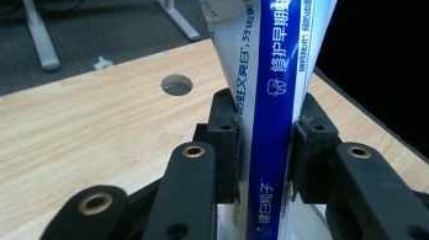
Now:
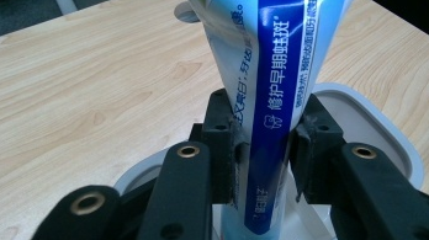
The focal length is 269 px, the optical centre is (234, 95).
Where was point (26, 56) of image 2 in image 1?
[21, 119]
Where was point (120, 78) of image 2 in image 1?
[109, 145]
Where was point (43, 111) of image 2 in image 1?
[35, 176]
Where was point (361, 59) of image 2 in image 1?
hidden
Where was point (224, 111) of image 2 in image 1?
on the gripper
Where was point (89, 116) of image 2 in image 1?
[78, 182]
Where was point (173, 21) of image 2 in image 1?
[160, 93]
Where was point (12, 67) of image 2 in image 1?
[7, 129]
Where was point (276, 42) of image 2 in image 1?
moved
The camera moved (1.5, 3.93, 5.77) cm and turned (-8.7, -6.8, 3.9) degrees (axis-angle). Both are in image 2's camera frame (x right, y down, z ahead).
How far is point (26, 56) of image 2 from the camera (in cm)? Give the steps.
Match in image 1: (21, 119)
Lens distortion: small
Without the rotation = (21, 119) rotated by (8.7, 6.8, -3.9) degrees = (70, 90)
Shift in x = 70 − 26 = 44 px
Pixels from centre = 70 − 234 = -164 px
Depth = (focal length × move right − pixels from centre × move ahead) / shift = (269 × 1.5 − (-164) × 5.77) / 44 = (403.5 − (-946.28)) / 44 = 1349.78 / 44 = 30.7 cm
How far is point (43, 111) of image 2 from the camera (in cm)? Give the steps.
Match in image 1: (35, 176)
Lens distortion: small
Without the rotation = (35, 176) rotated by (8.7, 6.8, -3.9) degrees = (90, 140)
Shift in x = 90 − 43 = 47 px
Pixels from centre = 90 − 234 = -144 px
Depth = (focal length × move right − pixels from centre × move ahead) / shift = (269 × 1.5 − (-144) × 5.77) / 47 = (403.5 − (-830.88)) / 47 = 1234.38 / 47 = 26.3 cm
